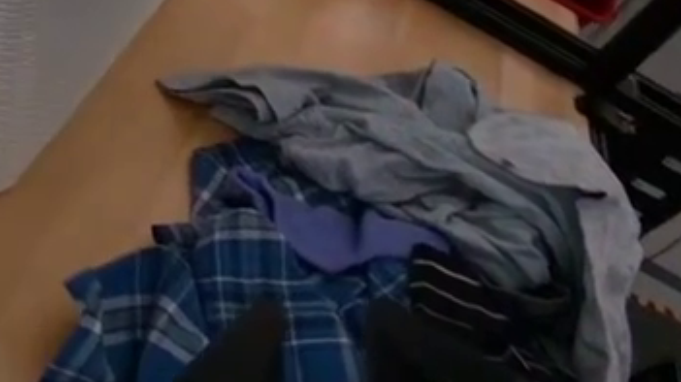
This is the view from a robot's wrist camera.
What's the fingertip-to-target distance if the target is the cloth seen at <491, 173>? Round it.
The distance from the fingertips to the cloth seen at <491, 173> is 34 cm.
Along the gripper's forward direction, how far do the fingertips have left to the small purple garment seen at <336, 241>? Round it.
The approach depth from the fingertips to the small purple garment seen at <336, 241> is about 27 cm.
In gripper-forward terms, how far away is the plaid seen at <173, 291> from the tips? Round it.
The plaid seen at <173, 291> lies ahead of the gripper tips, along the gripper axis, by 19 cm.
To grab the plaid seen at <173, 291>, do I steer left or right?
The plaid seen at <173, 291> is positioned to the gripper's left.
Give the horizontal offset in the image from the fingertips to the small purple garment seen at <336, 241>. Round it.
The lateral offset of the small purple garment seen at <336, 241> from the gripper fingertips is 3 cm to the right.
